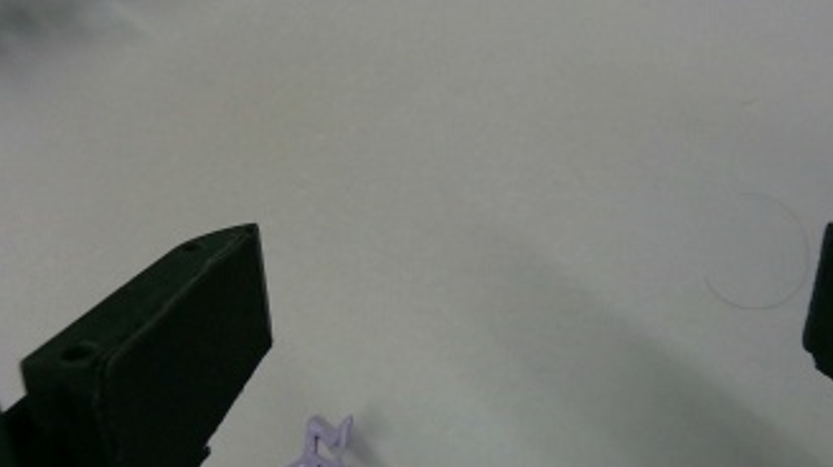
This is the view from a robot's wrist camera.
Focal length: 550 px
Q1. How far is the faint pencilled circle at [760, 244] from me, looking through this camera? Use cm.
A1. 15.6

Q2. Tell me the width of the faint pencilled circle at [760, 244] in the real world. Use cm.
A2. 2.5

